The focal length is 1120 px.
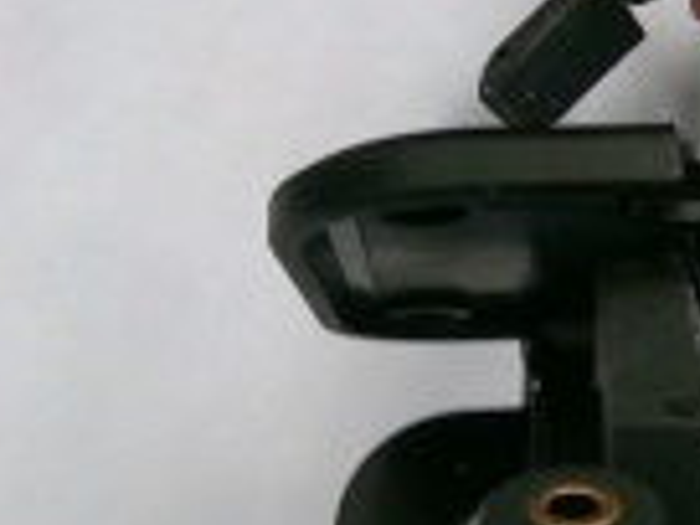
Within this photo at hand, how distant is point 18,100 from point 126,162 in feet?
0.136

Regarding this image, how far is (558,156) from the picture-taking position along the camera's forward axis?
0.281 feet

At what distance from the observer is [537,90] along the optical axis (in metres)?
0.253

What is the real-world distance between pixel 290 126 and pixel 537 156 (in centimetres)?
23.1

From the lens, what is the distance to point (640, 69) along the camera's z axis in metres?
0.323

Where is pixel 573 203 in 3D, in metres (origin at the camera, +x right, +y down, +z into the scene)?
(0.018, -0.005, 0.088)

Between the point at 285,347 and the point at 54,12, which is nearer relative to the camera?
the point at 285,347

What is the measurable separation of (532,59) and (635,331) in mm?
169

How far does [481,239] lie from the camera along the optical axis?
0.094 meters

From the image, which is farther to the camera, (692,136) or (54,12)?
(54,12)

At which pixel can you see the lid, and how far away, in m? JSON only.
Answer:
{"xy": [404, 229], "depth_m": 0.092}

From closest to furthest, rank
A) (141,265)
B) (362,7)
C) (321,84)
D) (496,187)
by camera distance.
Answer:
(496,187), (141,265), (321,84), (362,7)

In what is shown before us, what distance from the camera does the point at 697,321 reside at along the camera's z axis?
8.9cm

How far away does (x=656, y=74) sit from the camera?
0.320m

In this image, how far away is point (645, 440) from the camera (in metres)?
0.078

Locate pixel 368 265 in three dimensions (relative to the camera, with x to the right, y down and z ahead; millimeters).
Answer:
(2, 0, 101)

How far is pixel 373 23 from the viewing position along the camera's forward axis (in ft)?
1.128
